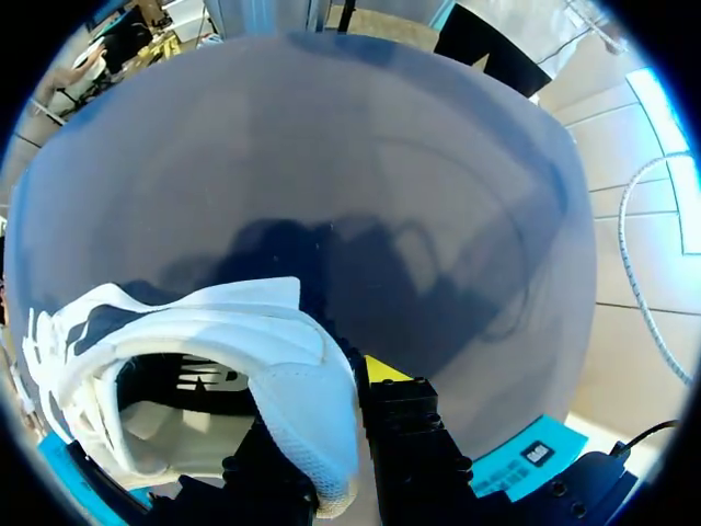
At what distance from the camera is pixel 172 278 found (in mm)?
161

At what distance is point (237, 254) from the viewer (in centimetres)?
17.4

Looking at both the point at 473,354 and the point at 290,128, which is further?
the point at 473,354

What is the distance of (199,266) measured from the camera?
16.7cm

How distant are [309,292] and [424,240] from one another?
0.371 ft

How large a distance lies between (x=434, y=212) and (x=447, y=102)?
158 mm

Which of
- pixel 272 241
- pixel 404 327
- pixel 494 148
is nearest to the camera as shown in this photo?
pixel 272 241

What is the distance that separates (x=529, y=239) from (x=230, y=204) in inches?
13.78

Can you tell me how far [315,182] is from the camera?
0.610 feet

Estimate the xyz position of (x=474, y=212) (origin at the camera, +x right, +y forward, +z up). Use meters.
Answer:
(0.136, 0.219, 0.061)

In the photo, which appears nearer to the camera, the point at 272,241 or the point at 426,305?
the point at 272,241

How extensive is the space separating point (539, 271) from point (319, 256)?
0.986ft

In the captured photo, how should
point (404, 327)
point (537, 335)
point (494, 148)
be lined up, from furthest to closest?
point (537, 335) > point (494, 148) > point (404, 327)

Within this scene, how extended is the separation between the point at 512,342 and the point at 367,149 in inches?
11.28

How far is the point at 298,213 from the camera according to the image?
0.602 feet

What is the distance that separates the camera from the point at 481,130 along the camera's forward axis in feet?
0.74

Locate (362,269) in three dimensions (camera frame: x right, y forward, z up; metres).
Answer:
(0.011, 0.194, 0.000)

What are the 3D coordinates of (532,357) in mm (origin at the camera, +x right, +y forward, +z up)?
(280, 249, -135)

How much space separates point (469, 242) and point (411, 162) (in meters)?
0.10

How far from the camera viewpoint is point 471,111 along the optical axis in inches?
8.75

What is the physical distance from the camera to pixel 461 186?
21.5cm

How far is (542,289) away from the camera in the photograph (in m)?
0.25
